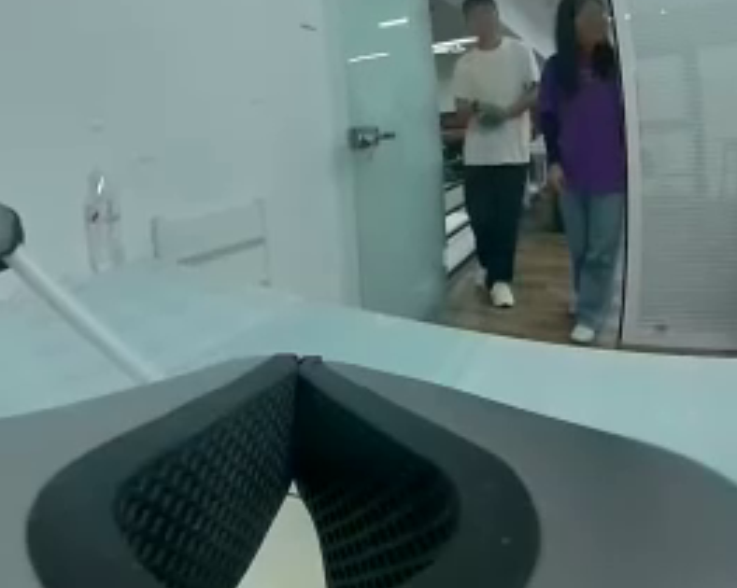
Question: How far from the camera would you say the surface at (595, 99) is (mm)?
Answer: approx. 1526 millimetres

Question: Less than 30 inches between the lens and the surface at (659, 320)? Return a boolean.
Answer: false

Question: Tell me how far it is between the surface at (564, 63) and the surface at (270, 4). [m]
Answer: approx. 1.244 metres

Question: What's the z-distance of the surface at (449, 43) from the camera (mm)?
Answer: approx. 2082 millimetres

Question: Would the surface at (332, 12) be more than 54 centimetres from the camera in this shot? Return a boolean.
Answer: true

